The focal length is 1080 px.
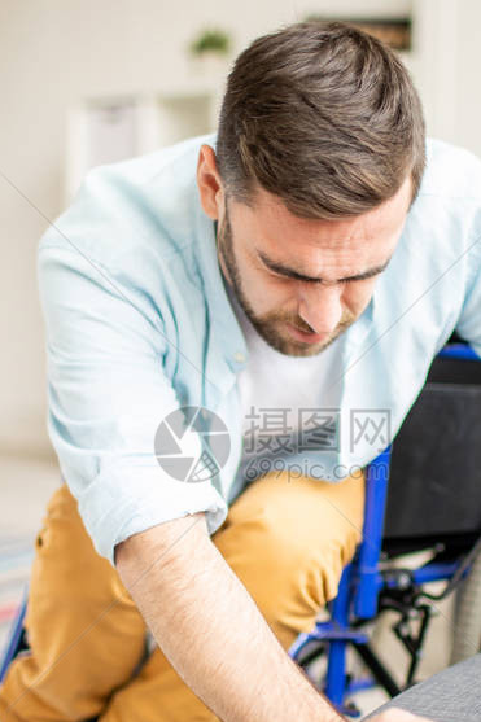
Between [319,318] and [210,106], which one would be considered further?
[210,106]

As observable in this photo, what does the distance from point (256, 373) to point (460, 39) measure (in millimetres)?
2553

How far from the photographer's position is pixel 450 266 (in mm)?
1071

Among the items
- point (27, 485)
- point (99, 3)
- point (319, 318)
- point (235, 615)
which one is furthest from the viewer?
point (99, 3)

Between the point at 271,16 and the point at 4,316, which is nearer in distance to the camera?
the point at 271,16

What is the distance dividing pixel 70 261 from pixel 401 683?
1.09 metres

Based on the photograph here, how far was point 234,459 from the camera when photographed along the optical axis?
1063 mm

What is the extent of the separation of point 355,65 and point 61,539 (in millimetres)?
557

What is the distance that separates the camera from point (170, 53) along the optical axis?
4.54m

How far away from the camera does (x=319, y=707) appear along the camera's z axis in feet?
2.33

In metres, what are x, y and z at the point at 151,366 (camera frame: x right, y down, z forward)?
(-0.08, 0.01, 0.95)

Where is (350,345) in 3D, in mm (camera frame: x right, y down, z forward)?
(110, -15, 1072)

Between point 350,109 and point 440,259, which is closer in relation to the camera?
point 350,109

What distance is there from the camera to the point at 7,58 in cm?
512

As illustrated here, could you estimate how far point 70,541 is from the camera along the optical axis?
1.11m

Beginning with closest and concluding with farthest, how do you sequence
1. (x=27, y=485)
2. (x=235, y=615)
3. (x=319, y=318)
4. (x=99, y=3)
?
(x=235, y=615) → (x=319, y=318) → (x=27, y=485) → (x=99, y=3)

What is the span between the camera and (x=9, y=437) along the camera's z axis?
5.09 meters

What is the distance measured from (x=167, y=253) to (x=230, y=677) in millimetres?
419

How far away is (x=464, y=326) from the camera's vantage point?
114 cm

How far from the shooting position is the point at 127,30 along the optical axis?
4.68 m

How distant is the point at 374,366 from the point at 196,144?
0.29m

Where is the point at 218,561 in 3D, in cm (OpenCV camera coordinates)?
(-2, 15, 82)

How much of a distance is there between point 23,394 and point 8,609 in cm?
278
